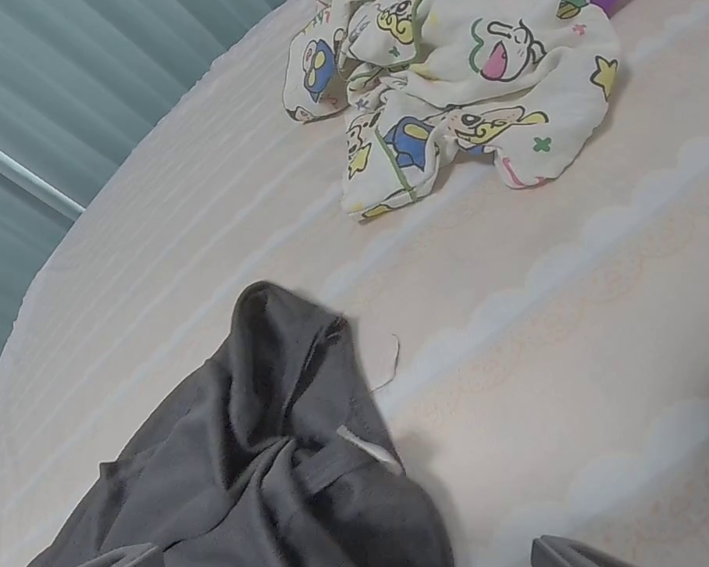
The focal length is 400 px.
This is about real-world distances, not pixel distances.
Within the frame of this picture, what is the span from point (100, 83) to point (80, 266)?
0.924 m

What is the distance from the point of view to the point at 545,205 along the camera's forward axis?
0.175m

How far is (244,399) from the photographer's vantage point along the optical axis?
0.177 meters

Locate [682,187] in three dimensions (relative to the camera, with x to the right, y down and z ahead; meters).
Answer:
(0.133, -0.044, 0.140)

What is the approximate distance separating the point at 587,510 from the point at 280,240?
0.796ft

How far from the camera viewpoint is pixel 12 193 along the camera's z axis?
4.305 feet

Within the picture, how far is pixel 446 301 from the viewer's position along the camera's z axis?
6.98 inches

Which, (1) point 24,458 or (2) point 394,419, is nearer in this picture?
(2) point 394,419

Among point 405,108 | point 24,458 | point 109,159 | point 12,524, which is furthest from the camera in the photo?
point 109,159

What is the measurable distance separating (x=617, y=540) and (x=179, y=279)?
0.368m

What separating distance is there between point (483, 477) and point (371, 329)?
88 millimetres

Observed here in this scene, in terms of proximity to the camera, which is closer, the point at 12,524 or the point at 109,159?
the point at 12,524

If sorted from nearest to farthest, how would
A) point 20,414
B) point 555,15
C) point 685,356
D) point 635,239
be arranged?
point 685,356 < point 635,239 < point 555,15 < point 20,414

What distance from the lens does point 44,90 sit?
1.165m

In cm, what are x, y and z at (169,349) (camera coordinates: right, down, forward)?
(-14.9, 5.0, 30.2)

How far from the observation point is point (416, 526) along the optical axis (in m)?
0.120

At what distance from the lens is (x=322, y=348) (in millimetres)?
190

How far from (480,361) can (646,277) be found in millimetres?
71

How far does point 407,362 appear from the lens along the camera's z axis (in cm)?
17.1

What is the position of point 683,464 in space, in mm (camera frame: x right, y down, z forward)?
(99, 50, 93)

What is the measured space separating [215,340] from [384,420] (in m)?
0.153

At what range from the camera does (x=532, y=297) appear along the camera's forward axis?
0.155 meters

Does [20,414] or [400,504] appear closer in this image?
[400,504]
